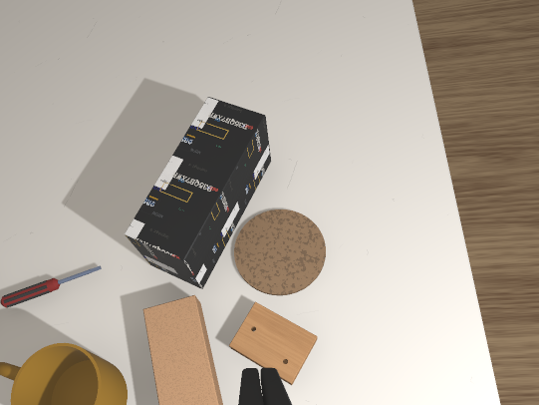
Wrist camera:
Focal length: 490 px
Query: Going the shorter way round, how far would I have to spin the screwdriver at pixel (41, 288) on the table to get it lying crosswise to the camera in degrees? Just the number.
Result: 20
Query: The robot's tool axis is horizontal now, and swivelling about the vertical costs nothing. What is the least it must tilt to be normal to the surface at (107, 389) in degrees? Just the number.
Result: 1
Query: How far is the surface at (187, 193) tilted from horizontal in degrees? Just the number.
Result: 0
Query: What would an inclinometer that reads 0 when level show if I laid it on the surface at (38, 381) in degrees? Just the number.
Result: 88
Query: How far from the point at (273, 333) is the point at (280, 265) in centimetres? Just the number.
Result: 6.7
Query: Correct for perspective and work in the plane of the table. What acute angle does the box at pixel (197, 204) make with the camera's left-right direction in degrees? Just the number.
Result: 65
